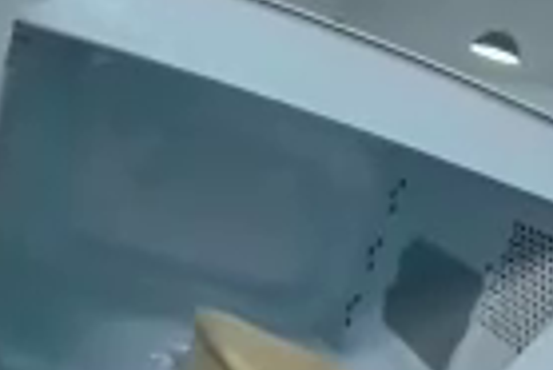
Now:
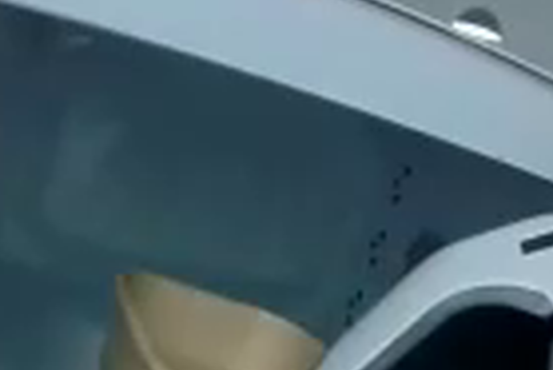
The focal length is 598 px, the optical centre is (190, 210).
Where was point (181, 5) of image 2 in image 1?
[192, 37]
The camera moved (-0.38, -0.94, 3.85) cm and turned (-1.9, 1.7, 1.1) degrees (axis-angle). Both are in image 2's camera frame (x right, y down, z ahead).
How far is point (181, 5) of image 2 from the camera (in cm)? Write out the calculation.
In image 1: (192, 37)
Lens distortion: small
Without the rotation = (192, 37) rotated by (1.9, -1.7, -1.1) degrees = (171, 15)
Shift in x = 171 − 181 = -10 px
Pixels from centre = 171 − 190 = -19 px
Depth = (focal length × move right − pixels from centre × move ahead) ÷ shift = (598 × (-0.38) − (-19) × 3.85) ÷ (-10) = (-227.24 − (-73.15)) ÷ (-10) = -154.09 ÷ (-10) = 15.4 cm
